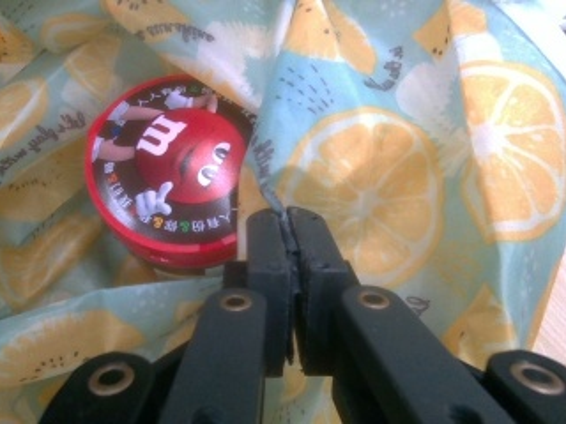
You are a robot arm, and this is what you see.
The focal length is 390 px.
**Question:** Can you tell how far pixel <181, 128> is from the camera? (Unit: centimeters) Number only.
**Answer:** 12.1

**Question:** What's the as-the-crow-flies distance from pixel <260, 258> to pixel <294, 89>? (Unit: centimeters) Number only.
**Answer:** 4.5

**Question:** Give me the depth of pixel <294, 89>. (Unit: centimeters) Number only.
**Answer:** 9.7

